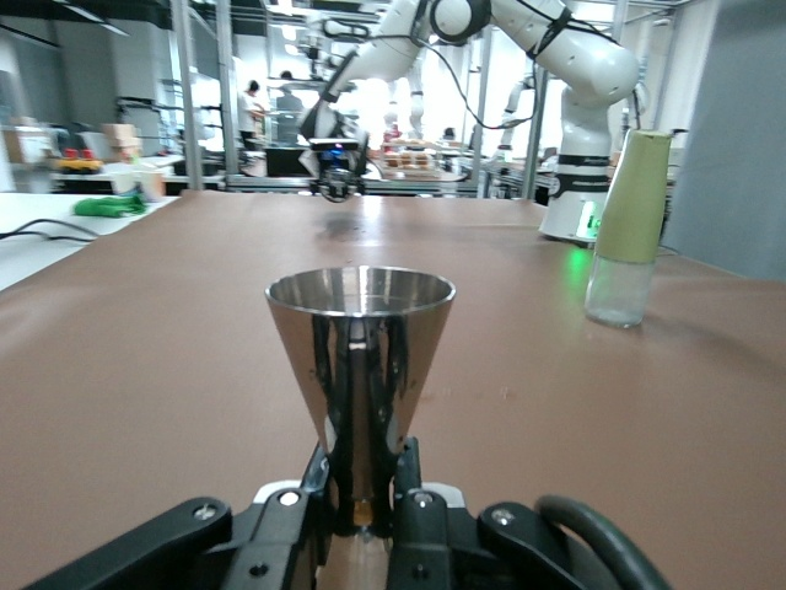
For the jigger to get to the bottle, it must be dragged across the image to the right.
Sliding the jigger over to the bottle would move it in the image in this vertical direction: up.
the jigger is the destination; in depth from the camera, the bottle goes closer
